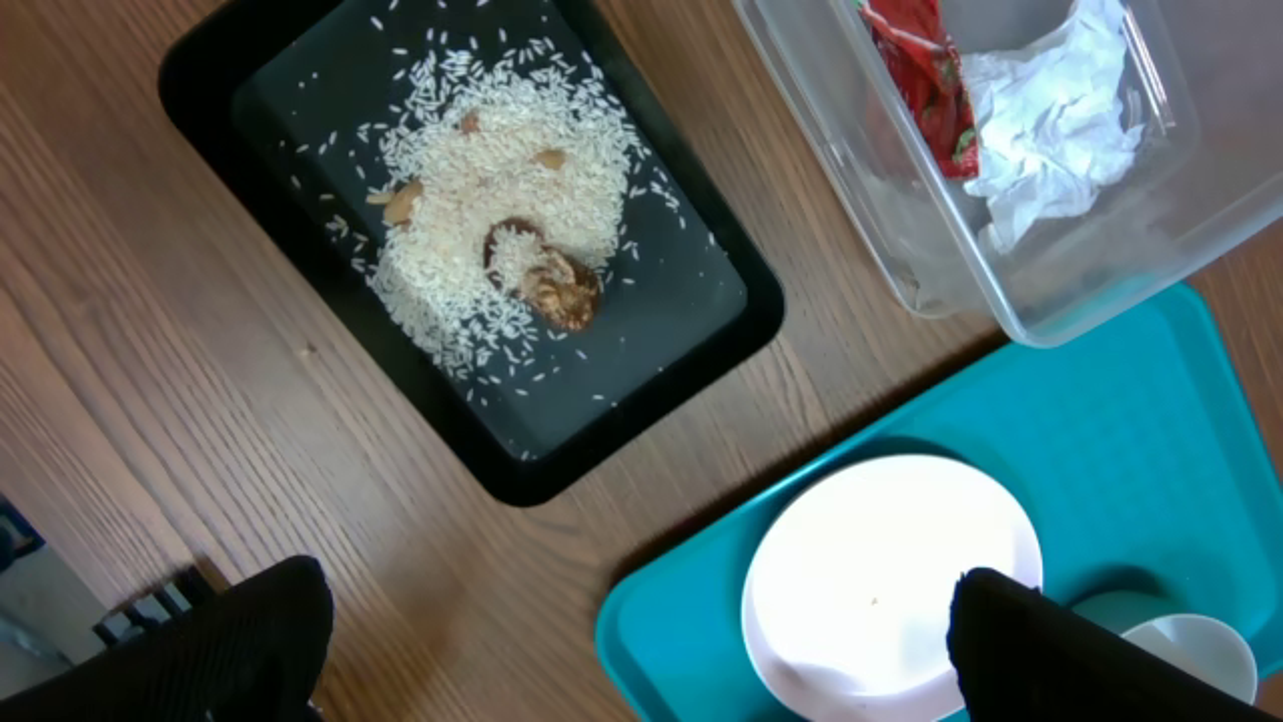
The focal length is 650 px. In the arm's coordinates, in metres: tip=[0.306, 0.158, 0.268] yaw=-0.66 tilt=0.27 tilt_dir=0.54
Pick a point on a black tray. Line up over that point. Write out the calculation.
Black tray: pixel (684, 321)
Going straight down, the gripper lands at: (594, 324)
Offset right in the picture ≈ 0.049 m
Offset up in the picture ≈ 0.002 m
Picture right, in the arm's axes = (cos(yaw), sin(yaw)) = (cos(-0.66), sin(-0.66)) = (0.790, -0.613)
Picture up, in the arm's axes = (-sin(yaw), cos(yaw)) = (0.613, 0.790)
Move = offset right × picture right + offset up × picture up = 0.049 × (0.790, -0.613) + 0.002 × (0.613, 0.790) = (0.040, -0.028) m
New position = tip + move = (0.306, 0.158) + (0.040, -0.028) = (0.346, 0.130) m
Distance to move = √(0.040² + (-0.028)²) = 0.049 m
Lined up to begin with (within 0.02 m)? 0.049 ≥ 0.02, so no
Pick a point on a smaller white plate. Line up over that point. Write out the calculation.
Smaller white plate: pixel (871, 548)
Going straight down, the gripper lands at: (594, 324)
Offset right in the picture ≈ 0.168 m
Offset up in the picture ≈ -0.140 m
Picture right, in the arm's axes = (cos(yaw), sin(yaw)) = (cos(-0.66), sin(-0.66)) = (0.790, -0.613)
Picture up, in the arm's axes = (-sin(yaw), cos(yaw)) = (0.613, 0.790)
Move = offset right × picture right + offset up × picture up = 0.168 × (0.790, -0.613) + (-0.140) × (0.613, 0.790) = (0.047, -0.214) m
New position = tip + move = (0.306, 0.158) + (0.047, -0.214) = (0.353, -0.056) m
Distance to move = √(0.047² + (-0.214)²) = 0.219 m
Lined up to begin with (within 0.02 m)? 0.219 ≥ 0.02, so no
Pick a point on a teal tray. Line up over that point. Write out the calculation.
Teal tray: pixel (1107, 424)
Going straight down, the gripper lands at: (594, 324)
Offset right in the picture ≈ 0.316 m
Offset up in the picture ≈ -0.063 m
Picture right, in the arm's axes = (cos(yaw), sin(yaw)) = (cos(-0.66), sin(-0.66)) = (0.790, -0.613)
Picture up, in the arm's axes = (-sin(yaw), cos(yaw)) = (0.613, 0.790)
Move = offset right × picture right + offset up × picture up = 0.316 × (0.790, -0.613) + (-0.063) × (0.613, 0.790) = (0.211, -0.243) m
New position = tip + move = (0.306, 0.158) + (0.211, -0.243) = (0.517, -0.085) m
Distance to move = √(0.211² + (-0.243)²) = 0.322 m
Lined up to begin with (within 0.02 m)? 0.322 ≥ 0.02, so no
